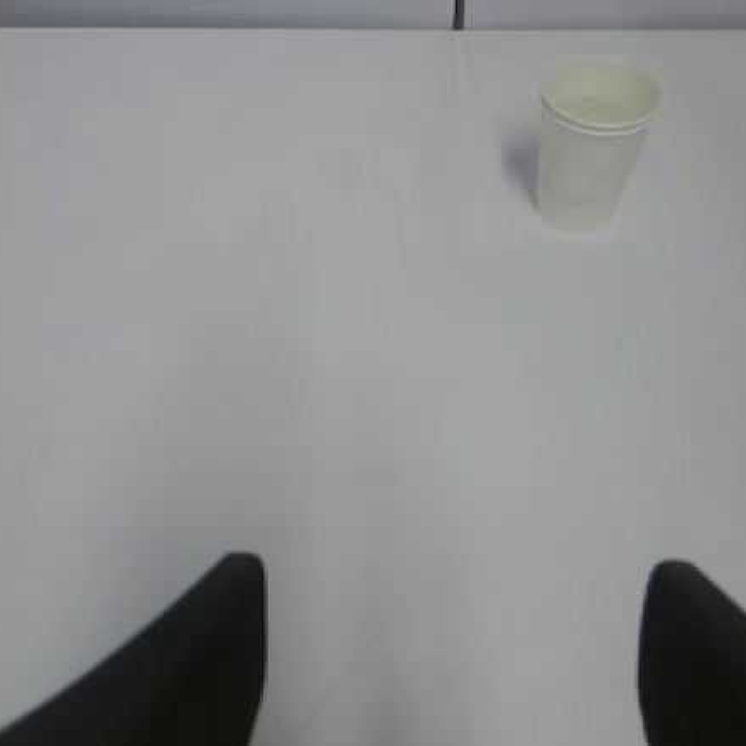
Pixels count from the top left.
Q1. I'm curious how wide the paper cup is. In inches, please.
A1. 2.4in.

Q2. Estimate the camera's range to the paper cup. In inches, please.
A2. 20.3in.

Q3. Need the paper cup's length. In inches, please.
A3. 4.0in.

